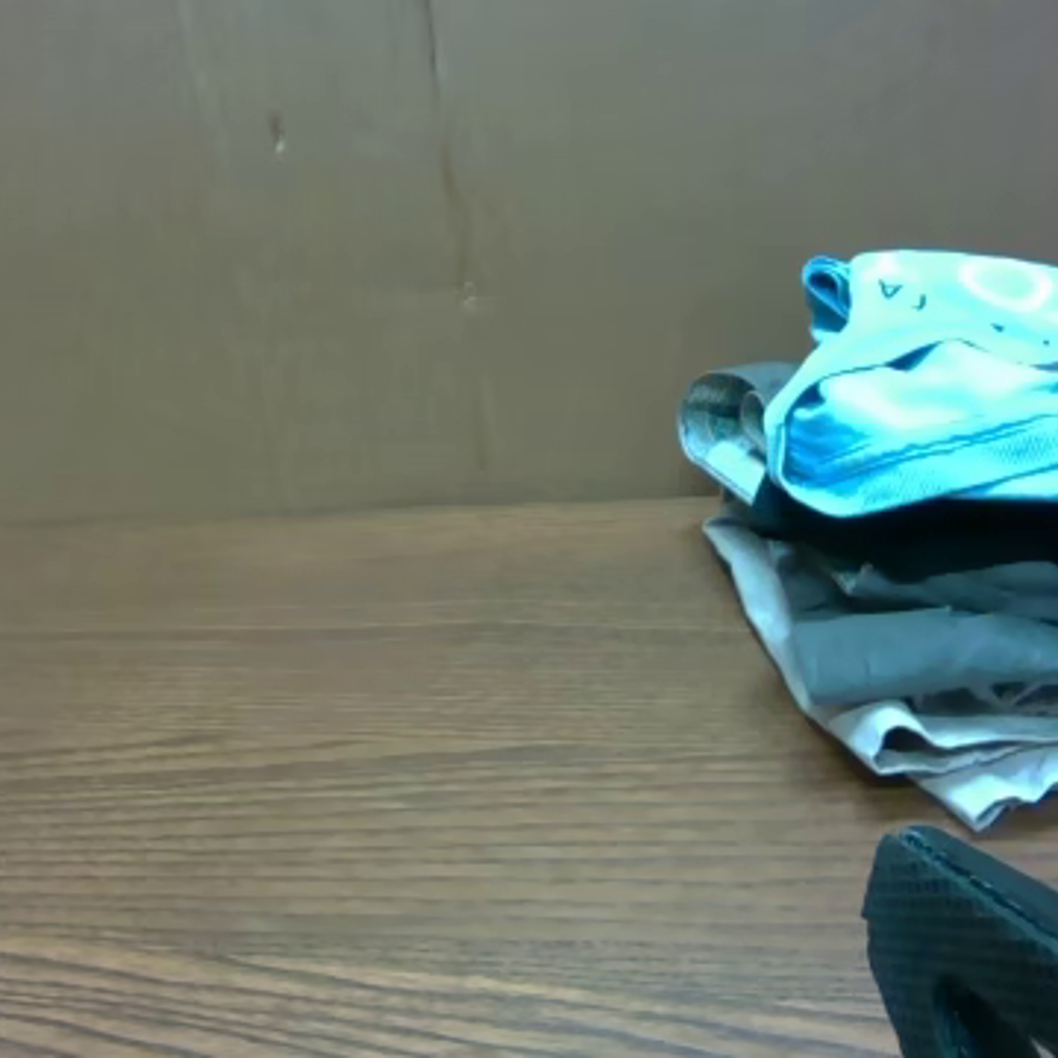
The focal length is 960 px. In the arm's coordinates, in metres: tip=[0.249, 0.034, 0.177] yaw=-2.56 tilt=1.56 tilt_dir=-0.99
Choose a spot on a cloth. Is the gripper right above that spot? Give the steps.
Cloth: at (988, 392)
Going straight down, the gripper lands: below the picture
Offset right in the picture ≈ 0.188 m
Offset up in the picture ≈ 0.242 m
Picture right, in the arm's axes = (cos(yaw), sin(yaw)) = (cos(-2.56), sin(-2.56)) = (-0.836, -0.549)
Picture up, in the arm's axes = (-sin(yaw), cos(yaw)) = (0.549, -0.836)
Move = offset right × picture right + offset up × picture up = 0.188 × (-0.836, -0.549) + 0.242 × (0.549, -0.836) = (-0.024, -0.306) m
New position = tip + move = (0.249, 0.034) + (-0.024, -0.306) = (0.225, -0.272) m
Length of the move = √((-0.024)² + (-0.306)²) = 0.307 m
Lined up (within 0.02 m)? 0.307 ≥ 0.02, so no
